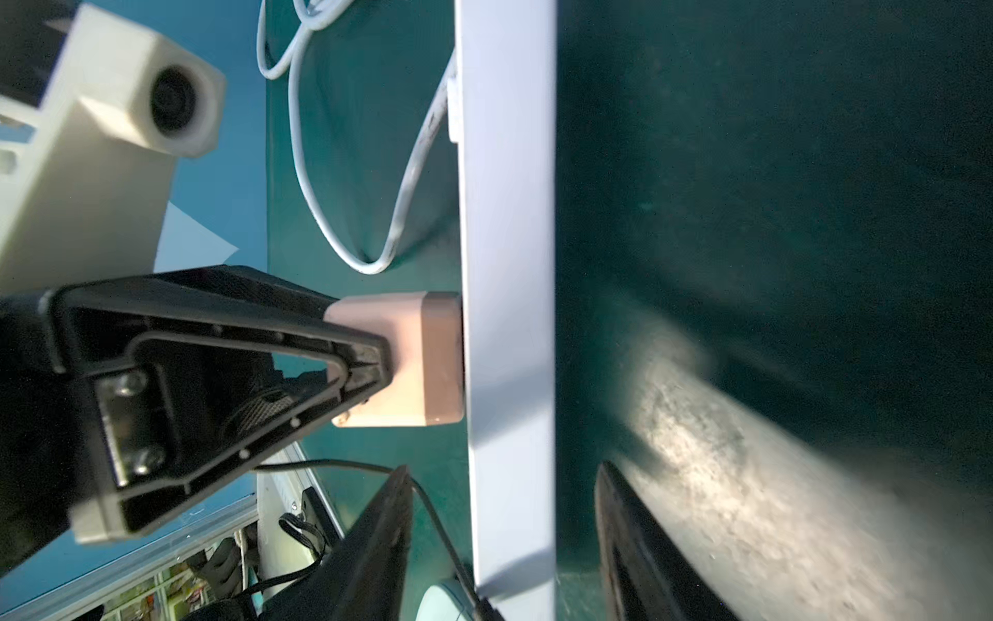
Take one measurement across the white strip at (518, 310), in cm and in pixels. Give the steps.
True size ~ 2.3 cm
Opposite edges: (464, 310), (554, 310)
Size in the image = 554 - 464 = 90 px
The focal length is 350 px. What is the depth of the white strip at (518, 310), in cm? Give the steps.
Distance from the camera = focal length * true size / size in the image = 350 * 2.3 / 90 = 8.9 cm
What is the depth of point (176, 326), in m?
0.09
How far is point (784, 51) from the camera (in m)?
0.09
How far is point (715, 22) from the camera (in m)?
0.10
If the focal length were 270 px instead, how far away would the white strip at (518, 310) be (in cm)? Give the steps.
Distance from the camera = focal length * true size / size in the image = 270 * 2.3 / 90 = 6.9 cm
